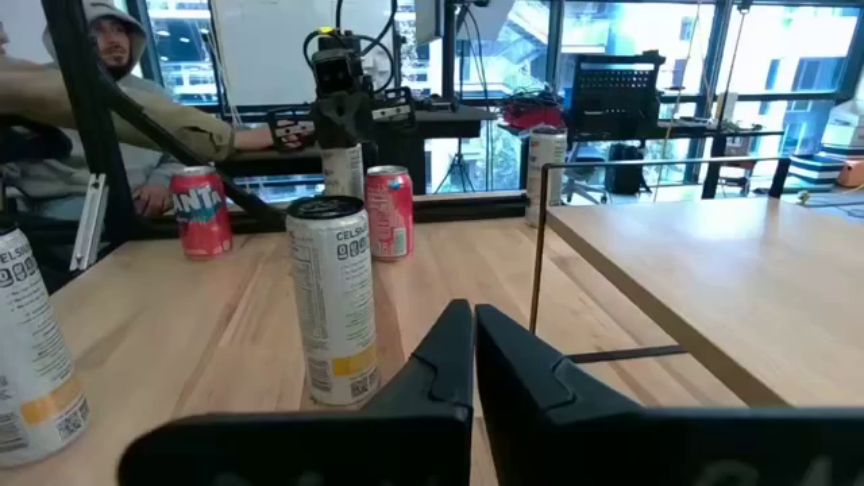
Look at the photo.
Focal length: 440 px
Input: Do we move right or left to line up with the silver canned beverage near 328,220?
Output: left
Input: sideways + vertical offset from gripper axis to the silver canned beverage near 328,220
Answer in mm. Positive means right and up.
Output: [-84, -31]
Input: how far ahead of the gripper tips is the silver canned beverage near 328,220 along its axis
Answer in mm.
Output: 177
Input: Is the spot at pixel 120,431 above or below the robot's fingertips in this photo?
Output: below
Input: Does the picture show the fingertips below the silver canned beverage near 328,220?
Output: yes
